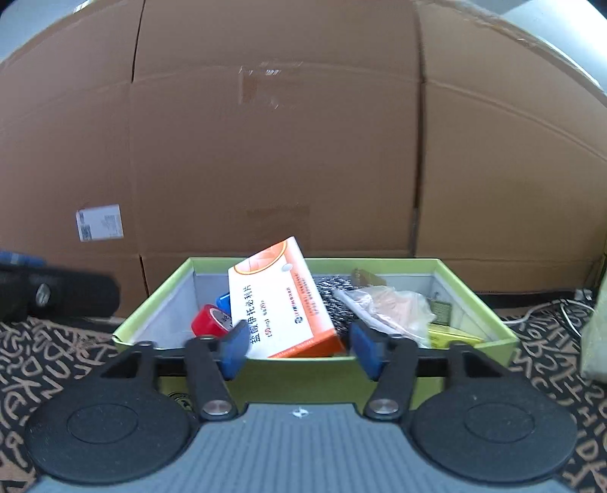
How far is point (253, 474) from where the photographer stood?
0.038m

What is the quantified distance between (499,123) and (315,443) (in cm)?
43.4

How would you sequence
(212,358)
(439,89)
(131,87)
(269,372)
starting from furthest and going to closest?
(439,89) > (131,87) > (269,372) > (212,358)

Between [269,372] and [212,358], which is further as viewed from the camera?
[269,372]

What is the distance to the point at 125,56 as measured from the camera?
9.31 inches

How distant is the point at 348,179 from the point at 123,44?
13.60 inches

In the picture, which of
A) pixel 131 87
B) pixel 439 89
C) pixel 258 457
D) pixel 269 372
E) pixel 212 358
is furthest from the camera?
pixel 439 89

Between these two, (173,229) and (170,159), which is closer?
(170,159)

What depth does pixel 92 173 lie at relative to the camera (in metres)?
0.283

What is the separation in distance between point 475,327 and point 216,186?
303 millimetres

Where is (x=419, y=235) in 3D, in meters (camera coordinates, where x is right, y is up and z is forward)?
(0.153, 0.028, 0.339)

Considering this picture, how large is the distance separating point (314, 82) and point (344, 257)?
0.694 feet

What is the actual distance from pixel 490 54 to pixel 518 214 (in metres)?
0.249

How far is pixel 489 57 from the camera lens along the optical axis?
10.22 inches

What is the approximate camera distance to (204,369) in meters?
0.074

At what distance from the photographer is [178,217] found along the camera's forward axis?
0.312m

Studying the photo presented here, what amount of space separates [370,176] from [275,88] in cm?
14.9

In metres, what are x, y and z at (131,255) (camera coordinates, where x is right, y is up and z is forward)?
(-0.219, 0.003, 0.321)

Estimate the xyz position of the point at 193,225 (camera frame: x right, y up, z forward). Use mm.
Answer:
(-126, 37, 317)

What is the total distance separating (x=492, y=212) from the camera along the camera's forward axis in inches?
13.10

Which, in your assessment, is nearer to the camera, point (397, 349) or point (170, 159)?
point (397, 349)

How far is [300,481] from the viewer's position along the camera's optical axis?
3.7cm

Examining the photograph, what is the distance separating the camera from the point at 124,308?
34.4 centimetres
